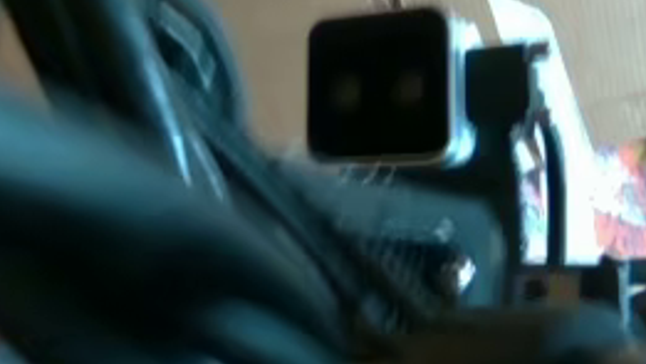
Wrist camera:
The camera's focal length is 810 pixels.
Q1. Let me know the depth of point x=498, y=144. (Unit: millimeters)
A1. 212 millimeters

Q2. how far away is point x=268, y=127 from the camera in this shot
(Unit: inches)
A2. 31.7 inches

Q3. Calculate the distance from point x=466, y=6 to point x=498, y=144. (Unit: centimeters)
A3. 58.2 centimeters

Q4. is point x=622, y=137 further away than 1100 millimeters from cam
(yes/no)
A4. no

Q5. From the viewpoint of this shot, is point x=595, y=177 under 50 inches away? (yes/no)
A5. yes

